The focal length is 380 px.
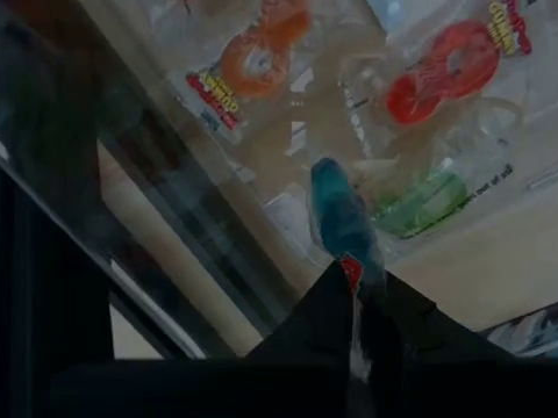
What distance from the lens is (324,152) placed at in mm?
166

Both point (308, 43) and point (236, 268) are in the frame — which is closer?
point (308, 43)

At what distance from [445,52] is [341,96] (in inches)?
1.72

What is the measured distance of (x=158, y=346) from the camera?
0.204 m

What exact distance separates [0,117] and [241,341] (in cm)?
14.6

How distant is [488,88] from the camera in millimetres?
143

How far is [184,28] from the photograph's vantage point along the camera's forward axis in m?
0.154

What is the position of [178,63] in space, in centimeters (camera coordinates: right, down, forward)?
(-4.1, -6.1, 16.1)

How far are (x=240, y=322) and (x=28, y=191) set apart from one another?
0.404 feet

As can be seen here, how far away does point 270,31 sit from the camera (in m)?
0.149

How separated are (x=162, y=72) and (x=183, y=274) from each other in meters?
0.095

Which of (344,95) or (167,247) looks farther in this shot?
(167,247)

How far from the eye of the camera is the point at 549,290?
0.175 m

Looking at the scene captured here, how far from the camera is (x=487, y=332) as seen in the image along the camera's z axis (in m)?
0.190

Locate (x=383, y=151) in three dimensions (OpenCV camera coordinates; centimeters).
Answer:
(4.6, -2.5, 16.1)

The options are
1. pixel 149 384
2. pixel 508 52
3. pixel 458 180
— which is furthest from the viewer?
pixel 458 180

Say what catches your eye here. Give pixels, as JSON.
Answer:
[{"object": "blue-wrapped candy", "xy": [340, 223]}]

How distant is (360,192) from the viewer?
171 millimetres
